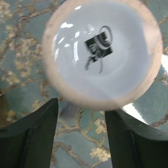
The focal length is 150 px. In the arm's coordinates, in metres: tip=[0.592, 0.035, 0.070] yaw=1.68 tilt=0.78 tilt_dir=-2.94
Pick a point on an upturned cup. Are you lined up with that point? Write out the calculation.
Upturned cup: at (102, 52)
Where the gripper would land if it went straight down: (82, 97)
Offset right in the picture ≈ 0.018 m
Offset up in the picture ≈ 0.042 m
Picture right, in the arm's axes = (cos(yaw), sin(yaw)) = (cos(1.68), sin(1.68)) = (-0.109, 0.994)
Picture up, in the arm's axes = (-sin(yaw), cos(yaw)) = (-0.994, -0.109)
Move = offset right * picture right + offset up * picture up = 0.018 * (-0.109, 0.994) + 0.042 * (-0.994, -0.109) = (-0.044, 0.013) m
Goal = tip + move = (0.592, 0.035) + (-0.044, 0.013) = (0.548, 0.048) m
Length of the move = sqrt((-0.044)^2 + 0.013^2) = 0.046 m
Lined up (within 0.02 m)? 0.046 >= 0.02, so no
